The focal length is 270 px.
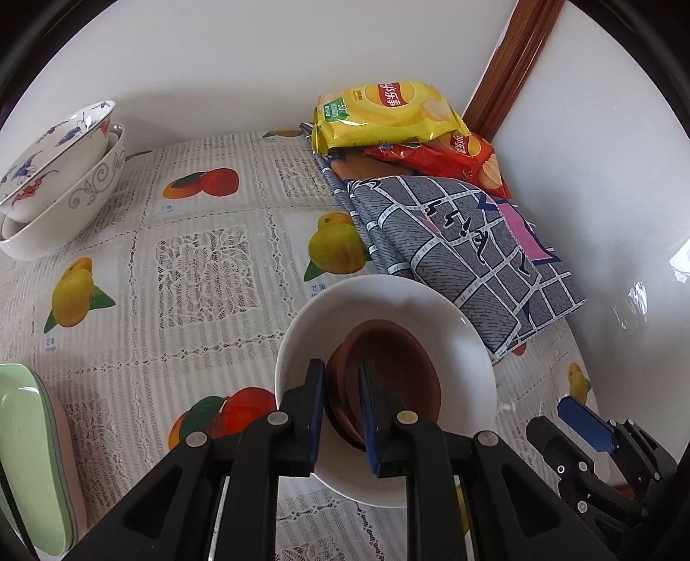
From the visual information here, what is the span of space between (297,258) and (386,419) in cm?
16.0

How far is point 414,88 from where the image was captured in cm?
23.9

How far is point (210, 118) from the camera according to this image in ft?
0.884

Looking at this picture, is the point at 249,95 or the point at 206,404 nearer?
the point at 206,404

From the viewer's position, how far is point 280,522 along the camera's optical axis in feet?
0.382

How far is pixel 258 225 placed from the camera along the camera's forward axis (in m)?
0.215

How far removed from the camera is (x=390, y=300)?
0.154 metres

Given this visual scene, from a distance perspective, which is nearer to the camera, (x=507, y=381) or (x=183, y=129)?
(x=507, y=381)

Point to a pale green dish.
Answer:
(30,452)

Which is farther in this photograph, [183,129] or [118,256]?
[183,129]

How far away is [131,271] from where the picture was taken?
0.166 meters

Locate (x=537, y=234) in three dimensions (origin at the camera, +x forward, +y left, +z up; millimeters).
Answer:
(272, -261, 88)

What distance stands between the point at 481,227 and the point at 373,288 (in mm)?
175

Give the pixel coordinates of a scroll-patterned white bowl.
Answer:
(73, 207)

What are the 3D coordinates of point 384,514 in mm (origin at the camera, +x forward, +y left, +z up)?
(132, -29, -141)

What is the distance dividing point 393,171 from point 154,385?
33.4cm

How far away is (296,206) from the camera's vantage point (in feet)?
0.794

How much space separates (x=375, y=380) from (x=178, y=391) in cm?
12.9

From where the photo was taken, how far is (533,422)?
114 millimetres

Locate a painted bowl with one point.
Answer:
[56, 146]
